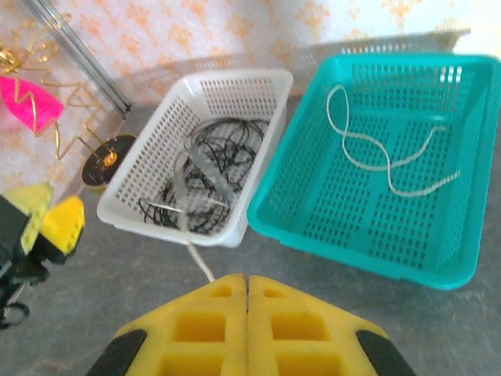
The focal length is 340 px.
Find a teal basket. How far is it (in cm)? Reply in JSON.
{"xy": [330, 208], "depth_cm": 53.0}
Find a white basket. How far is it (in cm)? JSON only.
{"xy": [253, 93], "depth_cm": 67.0}
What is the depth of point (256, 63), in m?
0.715
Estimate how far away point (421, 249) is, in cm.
44.8
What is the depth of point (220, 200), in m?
0.606
